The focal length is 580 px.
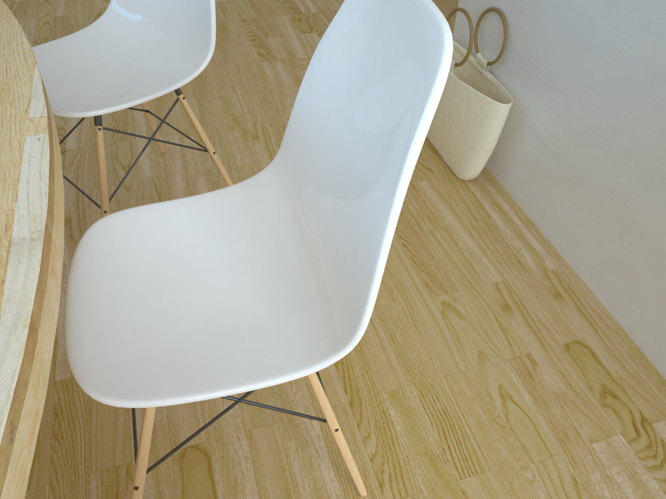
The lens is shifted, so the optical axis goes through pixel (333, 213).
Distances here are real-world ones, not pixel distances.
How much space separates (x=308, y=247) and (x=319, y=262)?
0.14 feet

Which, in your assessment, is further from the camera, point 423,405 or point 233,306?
point 423,405

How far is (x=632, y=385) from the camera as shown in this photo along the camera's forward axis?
1.31 m

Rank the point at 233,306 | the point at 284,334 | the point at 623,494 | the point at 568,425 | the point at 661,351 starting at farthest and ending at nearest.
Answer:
the point at 661,351 > the point at 568,425 > the point at 623,494 > the point at 233,306 > the point at 284,334

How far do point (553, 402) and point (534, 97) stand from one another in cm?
81

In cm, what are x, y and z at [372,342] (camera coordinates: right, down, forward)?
(10, 31, 138)

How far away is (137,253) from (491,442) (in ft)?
2.66

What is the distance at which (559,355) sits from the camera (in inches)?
53.8

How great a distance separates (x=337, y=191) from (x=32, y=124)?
0.42 metres

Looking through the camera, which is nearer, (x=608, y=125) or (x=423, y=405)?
(x=423, y=405)

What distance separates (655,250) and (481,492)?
2.14 ft

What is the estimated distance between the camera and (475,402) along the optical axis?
49.9 inches

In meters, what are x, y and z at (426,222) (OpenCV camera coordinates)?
(0.28, 0.03, 1.70)

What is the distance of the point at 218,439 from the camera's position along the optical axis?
1.19m

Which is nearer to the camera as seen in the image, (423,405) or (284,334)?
(284,334)

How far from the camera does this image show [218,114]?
6.91 feet

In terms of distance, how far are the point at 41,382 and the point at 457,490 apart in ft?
2.88

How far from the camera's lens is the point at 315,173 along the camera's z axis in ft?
3.07

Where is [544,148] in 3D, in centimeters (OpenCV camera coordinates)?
(59, -18, 160)

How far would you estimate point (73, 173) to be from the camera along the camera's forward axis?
71.9 inches

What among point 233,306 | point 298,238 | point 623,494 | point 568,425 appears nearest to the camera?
point 233,306

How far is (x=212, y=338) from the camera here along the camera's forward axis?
2.72 ft

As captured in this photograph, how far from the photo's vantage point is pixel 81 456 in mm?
1151
